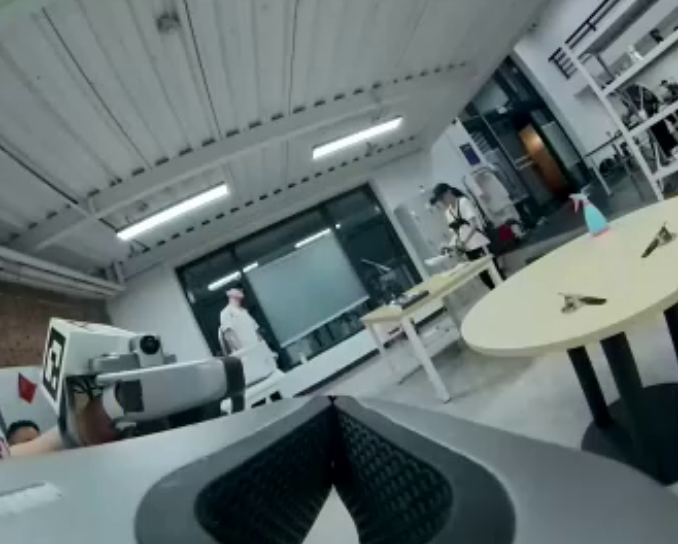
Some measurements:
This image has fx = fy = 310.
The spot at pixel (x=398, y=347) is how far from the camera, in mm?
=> 4354 mm
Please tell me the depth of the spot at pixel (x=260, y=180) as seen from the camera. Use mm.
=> 3852 mm
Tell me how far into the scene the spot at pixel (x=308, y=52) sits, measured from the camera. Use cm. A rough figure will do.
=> 212 cm
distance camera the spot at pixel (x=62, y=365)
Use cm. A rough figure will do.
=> 17 cm
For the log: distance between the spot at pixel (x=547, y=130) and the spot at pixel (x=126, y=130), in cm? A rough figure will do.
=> 741 cm
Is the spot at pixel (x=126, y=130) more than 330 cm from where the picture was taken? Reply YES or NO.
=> NO
